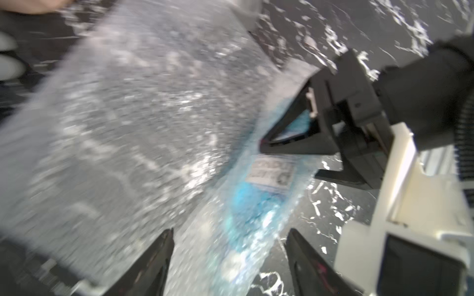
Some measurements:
lateral move to align with the bubble wrap at column 129, row 133 (inches; use signs: + is right) = -4.3
Vertical TCP aim correction toward the bubble wrap at column 129, row 133 (wrist cam) = up
remaining end effector advance to the bubble wrap at column 129, row 133 (inches) = 4.0
